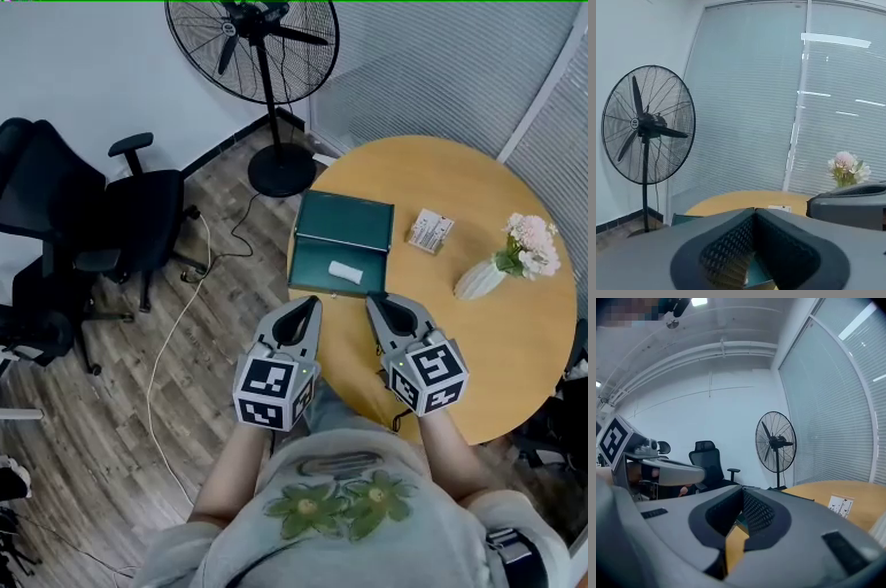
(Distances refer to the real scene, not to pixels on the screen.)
spatial distance the spot at (791, 83) to the spot at (786, 135): 39.9 centimeters
distance the spot at (753, 170) to the spot at (721, 81): 80.1 centimeters
camera depth of the spot at (732, 16): 117.1 centimeters
viewer distance to the spot at (786, 135): 104.3 centimeters
more distant: the spot at (721, 81) or the spot at (791, 83): the spot at (721, 81)
camera range to the spot at (695, 0): 130.8 centimeters
lens-to-spot at (753, 170) distance: 114.0 centimeters
